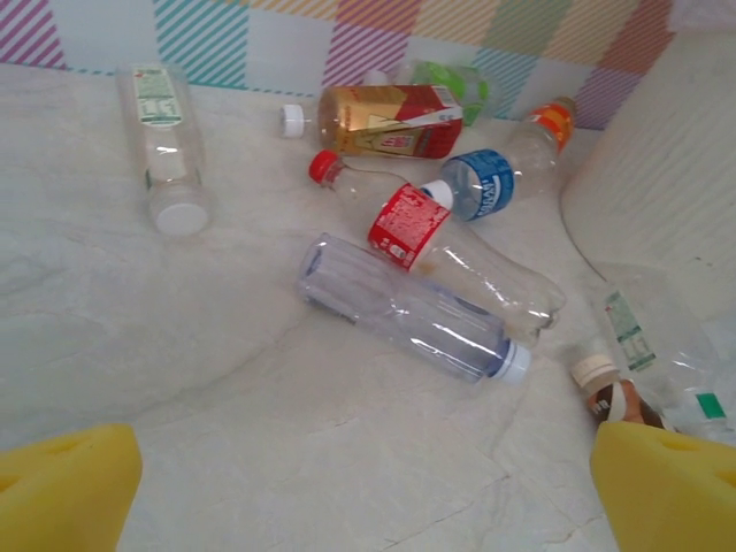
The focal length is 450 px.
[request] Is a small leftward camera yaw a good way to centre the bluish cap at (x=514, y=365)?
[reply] no
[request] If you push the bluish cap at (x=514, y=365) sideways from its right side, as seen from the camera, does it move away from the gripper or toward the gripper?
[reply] toward the gripper
